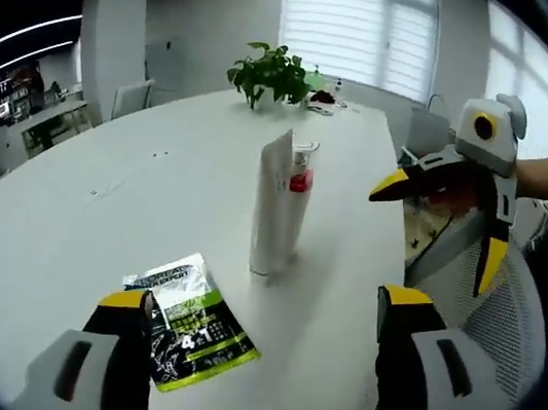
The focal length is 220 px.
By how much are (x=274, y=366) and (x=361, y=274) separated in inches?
7.08

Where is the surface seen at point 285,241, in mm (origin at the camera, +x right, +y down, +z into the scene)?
(14, 46, 270)

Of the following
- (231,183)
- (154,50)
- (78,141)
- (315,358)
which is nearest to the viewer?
(315,358)

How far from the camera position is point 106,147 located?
1.751 feet

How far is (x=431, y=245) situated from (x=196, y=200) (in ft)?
1.379

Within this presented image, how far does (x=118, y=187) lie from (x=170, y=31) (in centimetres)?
334.4

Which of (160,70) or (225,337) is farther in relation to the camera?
(160,70)

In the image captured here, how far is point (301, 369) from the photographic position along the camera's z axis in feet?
0.600

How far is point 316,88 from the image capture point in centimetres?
147.7

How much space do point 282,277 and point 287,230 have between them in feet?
0.225

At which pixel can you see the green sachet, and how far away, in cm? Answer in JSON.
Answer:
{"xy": [185, 321], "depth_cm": 20.7}

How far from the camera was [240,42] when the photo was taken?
2.075 m

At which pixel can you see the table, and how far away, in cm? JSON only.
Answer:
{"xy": [80, 223], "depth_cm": 28.4}

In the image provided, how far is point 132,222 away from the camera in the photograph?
12.43 inches

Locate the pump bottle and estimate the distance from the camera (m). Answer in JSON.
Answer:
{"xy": [300, 166], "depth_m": 0.223}

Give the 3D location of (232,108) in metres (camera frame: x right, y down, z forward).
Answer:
(-0.197, -0.471, 0.974)

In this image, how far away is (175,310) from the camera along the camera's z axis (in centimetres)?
21.5

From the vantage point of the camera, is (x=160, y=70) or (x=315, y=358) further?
(x=160, y=70)

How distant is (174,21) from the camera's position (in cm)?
207.9

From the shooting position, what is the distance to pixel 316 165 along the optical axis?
55.2cm

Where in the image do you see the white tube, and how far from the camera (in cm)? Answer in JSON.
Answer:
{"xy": [272, 202], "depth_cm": 17.8}
